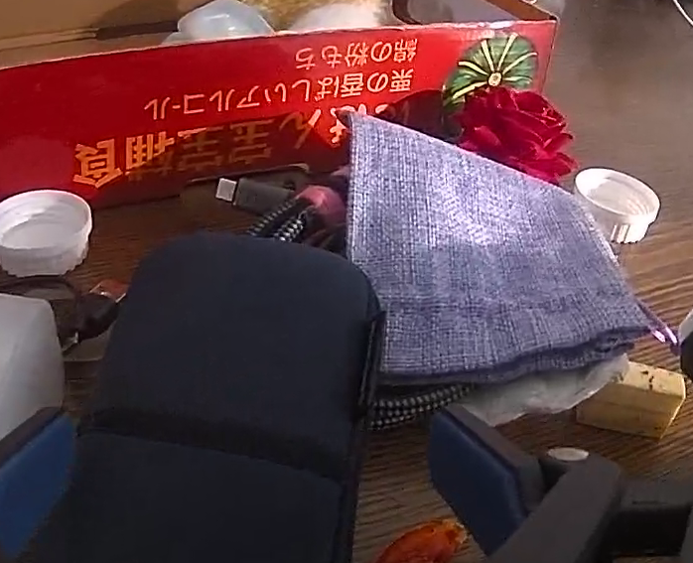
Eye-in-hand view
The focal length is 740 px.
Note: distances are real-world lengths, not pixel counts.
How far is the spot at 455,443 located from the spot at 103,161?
About 20.5 cm
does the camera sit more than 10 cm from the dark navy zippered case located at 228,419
Yes
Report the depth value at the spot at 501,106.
About 30.9 cm
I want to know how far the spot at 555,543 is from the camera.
About 8.0 cm
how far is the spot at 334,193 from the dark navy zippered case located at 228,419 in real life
About 10.7 cm
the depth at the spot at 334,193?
About 25.0 cm
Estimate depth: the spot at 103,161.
About 28.1 cm
